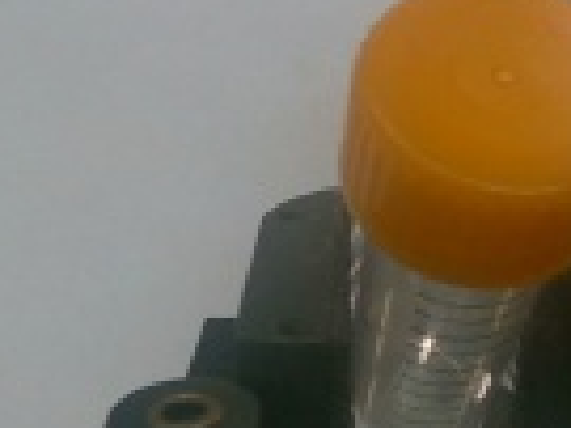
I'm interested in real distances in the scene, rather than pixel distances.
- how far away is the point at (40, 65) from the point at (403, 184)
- Roughly 19.6 centimeters.
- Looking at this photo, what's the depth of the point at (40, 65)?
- 24.1 centimeters, roughly.
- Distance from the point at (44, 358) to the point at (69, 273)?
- Around 2.0 centimeters, point to point.
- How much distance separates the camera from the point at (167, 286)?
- I'd say 20.4 centimeters.
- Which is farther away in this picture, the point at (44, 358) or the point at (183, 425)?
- The point at (44, 358) is the more distant one.
